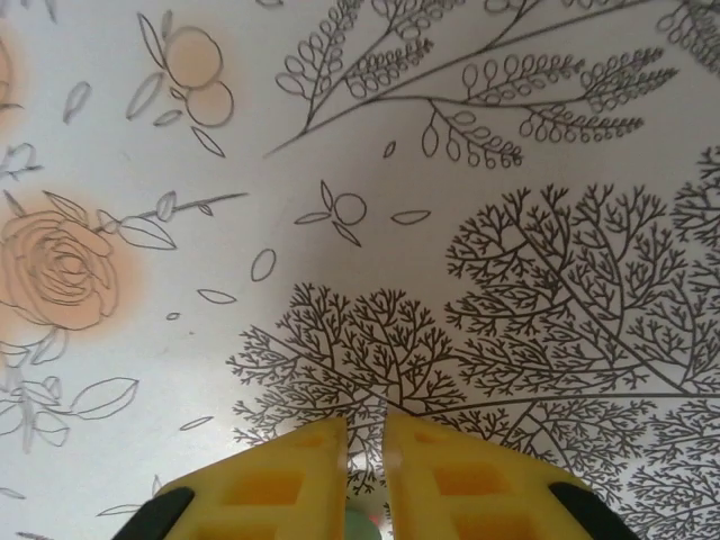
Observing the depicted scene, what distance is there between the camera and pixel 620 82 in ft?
0.219

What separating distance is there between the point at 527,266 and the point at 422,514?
0.044 metres

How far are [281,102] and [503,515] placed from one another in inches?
2.81

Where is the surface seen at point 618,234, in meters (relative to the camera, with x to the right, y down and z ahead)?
(0.043, -0.006, 0.074)

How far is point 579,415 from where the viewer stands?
85 mm

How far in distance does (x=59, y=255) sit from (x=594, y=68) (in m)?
0.105

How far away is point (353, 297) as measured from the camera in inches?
3.30

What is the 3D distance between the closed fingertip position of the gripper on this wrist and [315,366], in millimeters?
20

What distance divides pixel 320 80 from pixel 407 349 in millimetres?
51

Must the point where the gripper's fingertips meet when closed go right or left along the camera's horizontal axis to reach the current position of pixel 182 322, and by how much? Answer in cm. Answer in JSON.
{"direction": "left", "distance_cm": 3.9}

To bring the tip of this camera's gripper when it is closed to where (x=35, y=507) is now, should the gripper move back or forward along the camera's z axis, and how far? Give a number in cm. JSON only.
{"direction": "forward", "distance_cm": 2.2}

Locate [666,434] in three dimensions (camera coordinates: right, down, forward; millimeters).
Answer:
(58, 32, 83)

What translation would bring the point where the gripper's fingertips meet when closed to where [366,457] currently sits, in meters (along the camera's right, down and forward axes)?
(-0.001, 0.005, 0.001)

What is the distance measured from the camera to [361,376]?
0.291 feet

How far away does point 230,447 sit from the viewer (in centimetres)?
9.9

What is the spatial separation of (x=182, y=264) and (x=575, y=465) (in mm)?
89

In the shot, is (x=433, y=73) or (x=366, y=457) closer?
(x=433, y=73)

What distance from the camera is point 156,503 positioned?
0.196 feet

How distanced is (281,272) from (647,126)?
0.066 m

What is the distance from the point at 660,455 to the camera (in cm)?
8.5

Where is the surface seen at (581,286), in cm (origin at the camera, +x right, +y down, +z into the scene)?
(3.8, 0.3, 7.7)

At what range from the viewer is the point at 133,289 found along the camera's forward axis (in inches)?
3.55

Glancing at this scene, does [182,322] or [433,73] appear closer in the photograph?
[433,73]

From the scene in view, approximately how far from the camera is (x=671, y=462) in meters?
0.085
